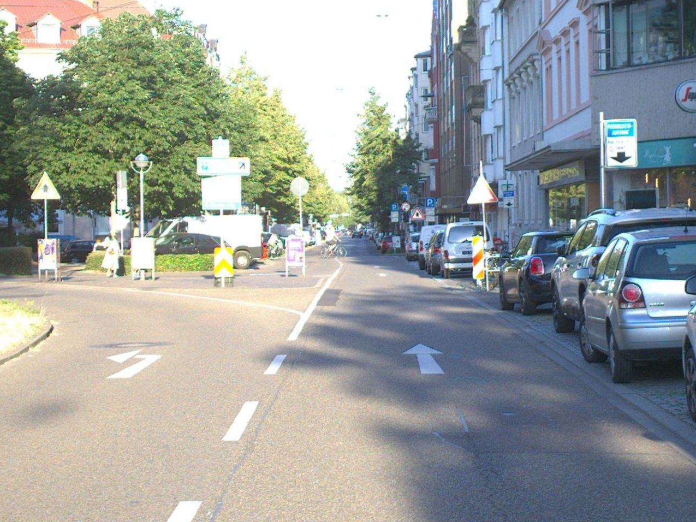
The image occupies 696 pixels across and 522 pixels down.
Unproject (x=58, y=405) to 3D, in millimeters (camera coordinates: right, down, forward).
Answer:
(-2643, 1311, 17116)

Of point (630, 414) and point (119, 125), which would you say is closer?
point (630, 414)

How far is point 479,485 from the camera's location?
1152cm

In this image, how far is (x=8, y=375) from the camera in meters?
21.5

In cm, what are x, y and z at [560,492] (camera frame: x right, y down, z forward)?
(128, 138, 1120)

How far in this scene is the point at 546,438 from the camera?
13.9 m

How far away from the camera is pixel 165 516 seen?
10.2m

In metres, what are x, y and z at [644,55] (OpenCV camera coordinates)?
(8.25, -5.66, 51.81)

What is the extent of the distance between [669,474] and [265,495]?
275 cm

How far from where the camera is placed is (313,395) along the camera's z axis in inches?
693

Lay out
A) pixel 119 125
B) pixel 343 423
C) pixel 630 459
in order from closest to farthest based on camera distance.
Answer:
pixel 630 459 < pixel 343 423 < pixel 119 125

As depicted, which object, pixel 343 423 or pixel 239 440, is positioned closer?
pixel 239 440

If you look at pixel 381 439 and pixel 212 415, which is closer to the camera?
pixel 381 439

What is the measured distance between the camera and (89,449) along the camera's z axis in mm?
13507

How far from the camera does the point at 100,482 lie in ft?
38.4

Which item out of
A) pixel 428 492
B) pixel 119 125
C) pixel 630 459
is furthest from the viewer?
pixel 119 125

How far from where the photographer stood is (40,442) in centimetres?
1405

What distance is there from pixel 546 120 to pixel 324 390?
58.9 meters

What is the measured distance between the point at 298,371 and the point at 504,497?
9.52 m

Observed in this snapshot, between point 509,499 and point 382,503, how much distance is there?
0.76m

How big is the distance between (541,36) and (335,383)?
6150cm

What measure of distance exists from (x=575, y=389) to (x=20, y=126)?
62.9 metres

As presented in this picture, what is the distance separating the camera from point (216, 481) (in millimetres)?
11676
